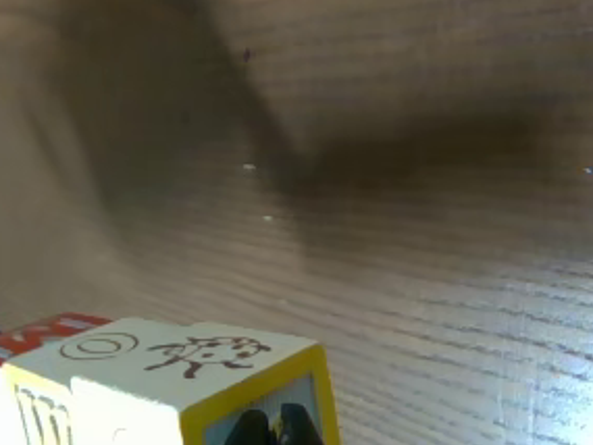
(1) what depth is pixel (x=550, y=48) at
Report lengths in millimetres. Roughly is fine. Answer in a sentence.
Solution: The distance from the camera to pixel (x=550, y=48) is 145 mm.
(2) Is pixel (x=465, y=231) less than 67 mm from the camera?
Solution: No
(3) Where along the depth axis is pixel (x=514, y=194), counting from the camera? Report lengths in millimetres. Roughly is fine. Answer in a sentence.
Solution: The camera is separated from pixel (x=514, y=194) by 154 mm.
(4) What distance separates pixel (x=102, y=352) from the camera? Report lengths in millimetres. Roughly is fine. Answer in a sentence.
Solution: The camera sees pixel (x=102, y=352) at a depth of 126 mm.
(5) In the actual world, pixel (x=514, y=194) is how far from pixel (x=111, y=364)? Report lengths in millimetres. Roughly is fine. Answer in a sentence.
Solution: In the real scene, pixel (x=514, y=194) and pixel (x=111, y=364) are separated by 94 mm, point to point.
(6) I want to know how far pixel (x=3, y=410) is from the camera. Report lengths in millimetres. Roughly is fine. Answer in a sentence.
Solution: Seen from the camera, pixel (x=3, y=410) lies at a depth of 132 mm.
